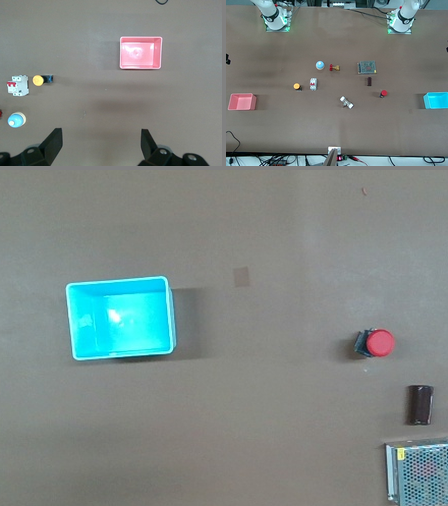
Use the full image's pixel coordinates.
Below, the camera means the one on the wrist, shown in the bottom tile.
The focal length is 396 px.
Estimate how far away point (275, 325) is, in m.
0.62
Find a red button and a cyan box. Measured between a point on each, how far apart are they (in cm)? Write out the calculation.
Red button: at (379, 343), depth ≈ 54.7 cm
Cyan box: at (119, 318), depth ≈ 61.9 cm
Difference across the image ≈ 38.6 cm
Depth difference = 61.9 - 54.7 = 7.2 cm
Total distance = √(difference across the image² + depth difference²) = √(38.6² + 7.2²) = 39.3 cm
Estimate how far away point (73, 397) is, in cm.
63.0
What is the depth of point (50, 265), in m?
0.61
